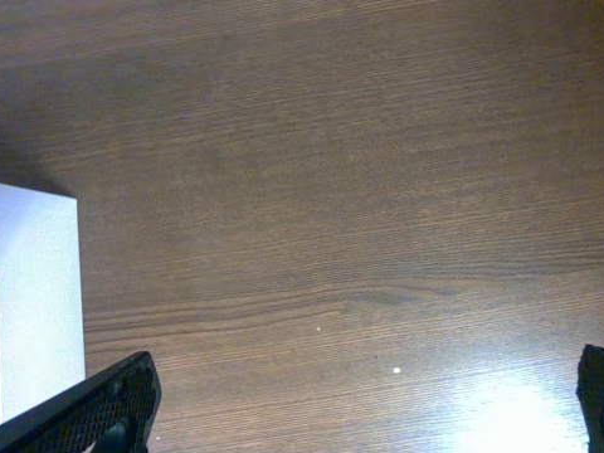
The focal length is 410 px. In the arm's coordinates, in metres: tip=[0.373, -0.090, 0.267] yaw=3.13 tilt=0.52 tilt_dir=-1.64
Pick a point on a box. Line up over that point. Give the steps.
Box: pixel (39, 365)
Where the gripper would land: (345, 291)
Gap right in the image ≈ -0.229 m
Gap up in the image ≈ -0.053 m
Image right, in the arm's axes = (cos(yaw), sin(yaw)) = (cos(3.13), sin(3.13)) = (-1.000, 0.012)
Image up, in the arm's axes = (-sin(yaw), cos(yaw)) = (-0.012, -1.000)
Move = gap right * image right + gap up * image up = -0.229 * (-1.000, 0.012) + (-0.053) * (-0.012, -1.000) = (0.230, 0.050) m
Goal = tip + move = (0.373, -0.090) + (0.230, 0.050) = (0.603, -0.040) m
Length of the move = sqrt(0.230^2 + 0.050^2) = 0.235 m
Lined up already (within 0.02 m)? 0.235 >= 0.02, so no
